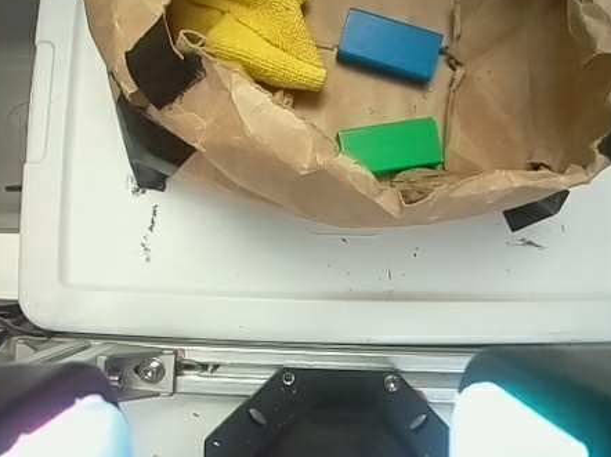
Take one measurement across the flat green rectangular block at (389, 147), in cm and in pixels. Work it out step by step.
Actual span ≈ 3.2 cm
Endpoints: (386, 122), (394, 173)
Apparent span = √((394 − 386)² + (173 − 122)²) = 52 px
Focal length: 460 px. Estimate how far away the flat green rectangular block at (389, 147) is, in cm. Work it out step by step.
Depth = focal length × actual span ÷ apparent span = 460 × 3.2 ÷ 52 = 28.3 cm
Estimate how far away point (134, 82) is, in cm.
17.5
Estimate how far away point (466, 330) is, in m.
0.277
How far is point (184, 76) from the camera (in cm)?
17.0
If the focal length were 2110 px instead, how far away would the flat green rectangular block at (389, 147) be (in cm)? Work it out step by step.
Depth = focal length × actual span ÷ apparent span = 2110 × 3.2 ÷ 52 = 129.8 cm
